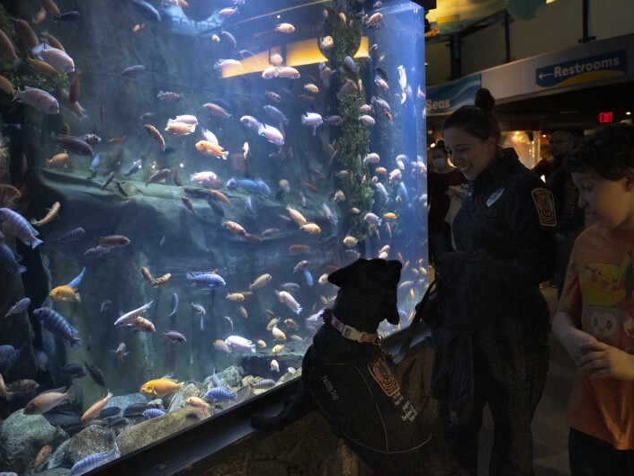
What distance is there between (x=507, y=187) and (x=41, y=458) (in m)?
2.99

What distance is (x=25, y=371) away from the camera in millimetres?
3338

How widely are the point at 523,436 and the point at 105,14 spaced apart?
4180 mm

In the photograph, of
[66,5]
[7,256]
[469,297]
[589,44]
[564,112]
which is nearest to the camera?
[469,297]

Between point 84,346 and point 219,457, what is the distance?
194 centimetres

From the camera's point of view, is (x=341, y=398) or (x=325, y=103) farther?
(x=325, y=103)

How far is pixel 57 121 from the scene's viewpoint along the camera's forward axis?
3.54 m

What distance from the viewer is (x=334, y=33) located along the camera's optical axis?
4.89m

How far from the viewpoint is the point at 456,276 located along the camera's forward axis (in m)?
2.40

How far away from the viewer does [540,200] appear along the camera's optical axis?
239 centimetres

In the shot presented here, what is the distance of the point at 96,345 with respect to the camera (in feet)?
13.2

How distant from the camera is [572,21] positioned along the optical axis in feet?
37.7

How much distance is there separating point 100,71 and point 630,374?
3.90 m

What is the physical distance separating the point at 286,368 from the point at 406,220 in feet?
6.59

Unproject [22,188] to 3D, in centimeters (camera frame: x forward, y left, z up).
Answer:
(321, 182, 31)

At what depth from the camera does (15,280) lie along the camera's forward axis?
9.97 feet

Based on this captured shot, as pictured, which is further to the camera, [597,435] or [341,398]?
[341,398]

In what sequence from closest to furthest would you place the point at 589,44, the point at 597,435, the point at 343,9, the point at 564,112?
the point at 597,435
the point at 343,9
the point at 589,44
the point at 564,112

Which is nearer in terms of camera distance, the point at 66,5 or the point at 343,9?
the point at 66,5

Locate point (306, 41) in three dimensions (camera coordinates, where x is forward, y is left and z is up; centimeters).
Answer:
(475, 10, 180)

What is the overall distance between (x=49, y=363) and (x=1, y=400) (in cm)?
55

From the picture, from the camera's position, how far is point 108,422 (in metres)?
3.34

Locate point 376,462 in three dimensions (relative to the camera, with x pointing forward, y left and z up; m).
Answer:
(2.35, -0.26, -1.00)
